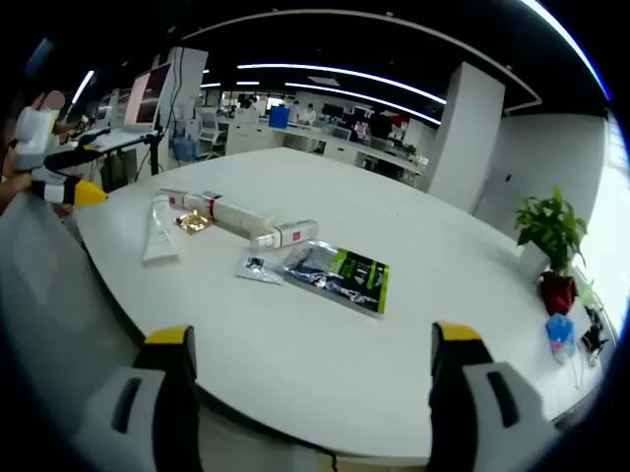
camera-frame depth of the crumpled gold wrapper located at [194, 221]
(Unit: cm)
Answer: 33.4
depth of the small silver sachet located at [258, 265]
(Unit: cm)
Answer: 27.9
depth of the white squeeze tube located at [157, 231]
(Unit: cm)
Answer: 25.4
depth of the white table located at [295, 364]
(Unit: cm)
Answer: 17.0
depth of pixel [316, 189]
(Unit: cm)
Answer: 61.4
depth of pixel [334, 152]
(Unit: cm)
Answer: 230.8
